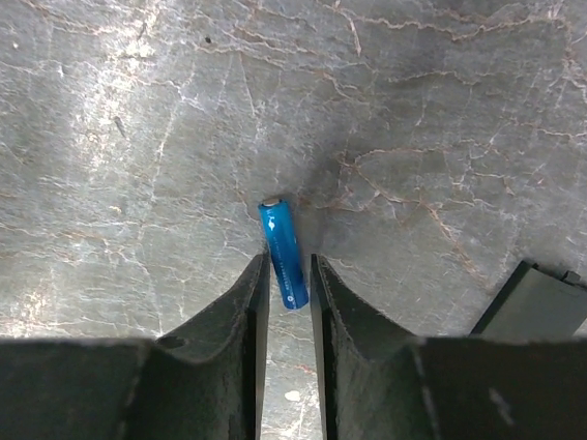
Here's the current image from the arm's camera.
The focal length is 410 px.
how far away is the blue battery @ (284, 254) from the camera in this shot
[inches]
5.8 in, roughly.

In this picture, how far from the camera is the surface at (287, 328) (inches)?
Looks like 6.6 in.

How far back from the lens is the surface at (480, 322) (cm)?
I'd say 17.0 cm.

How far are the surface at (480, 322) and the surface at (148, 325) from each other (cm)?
Just about 13.8 cm.

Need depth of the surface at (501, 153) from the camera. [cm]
14.2 cm from the camera.

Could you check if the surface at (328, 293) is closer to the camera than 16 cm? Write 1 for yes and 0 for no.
1

